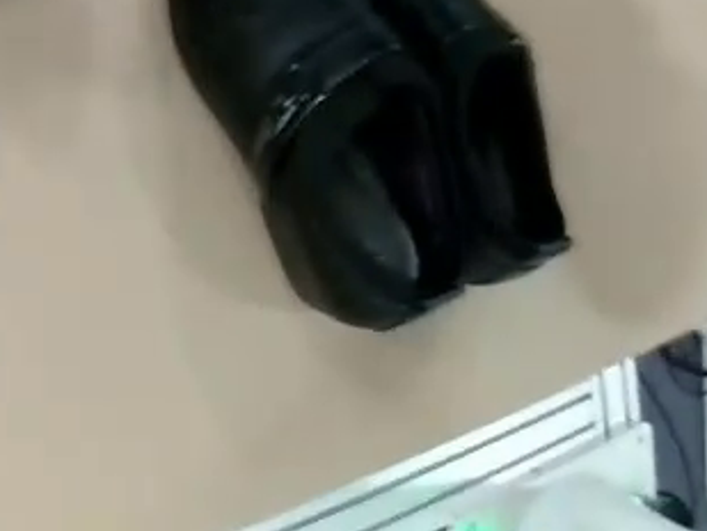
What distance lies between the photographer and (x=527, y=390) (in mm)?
535

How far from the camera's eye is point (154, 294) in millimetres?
414

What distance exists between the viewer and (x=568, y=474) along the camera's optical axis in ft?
2.355

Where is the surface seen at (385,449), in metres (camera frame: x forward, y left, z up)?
(0.485, -0.020, -0.109)

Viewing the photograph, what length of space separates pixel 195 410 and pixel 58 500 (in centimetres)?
8.7

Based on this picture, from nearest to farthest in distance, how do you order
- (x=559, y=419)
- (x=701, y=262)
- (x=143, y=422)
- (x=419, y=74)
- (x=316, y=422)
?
1. (x=419, y=74)
2. (x=143, y=422)
3. (x=316, y=422)
4. (x=701, y=262)
5. (x=559, y=419)

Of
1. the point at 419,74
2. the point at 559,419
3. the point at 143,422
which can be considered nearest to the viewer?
the point at 419,74

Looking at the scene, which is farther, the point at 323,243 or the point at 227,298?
the point at 227,298

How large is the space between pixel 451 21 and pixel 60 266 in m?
0.225

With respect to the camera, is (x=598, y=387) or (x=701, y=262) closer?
(x=701, y=262)

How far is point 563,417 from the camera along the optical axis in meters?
0.734

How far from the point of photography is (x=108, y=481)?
0.405 m

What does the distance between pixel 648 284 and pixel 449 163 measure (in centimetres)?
26.7

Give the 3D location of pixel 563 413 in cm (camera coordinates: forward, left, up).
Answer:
(73.4, -19.4, -13.1)

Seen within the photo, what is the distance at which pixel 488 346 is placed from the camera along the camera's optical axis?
20.37 inches

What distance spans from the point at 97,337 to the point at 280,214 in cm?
11.1

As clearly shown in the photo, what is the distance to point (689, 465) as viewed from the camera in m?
1.941

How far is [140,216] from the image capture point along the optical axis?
0.409 meters

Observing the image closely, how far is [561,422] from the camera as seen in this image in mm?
732

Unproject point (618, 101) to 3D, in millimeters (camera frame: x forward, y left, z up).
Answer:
(568, -191, 118)

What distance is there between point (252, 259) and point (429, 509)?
0.328 meters

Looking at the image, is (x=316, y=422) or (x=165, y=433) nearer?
(x=165, y=433)

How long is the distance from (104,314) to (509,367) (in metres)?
0.261
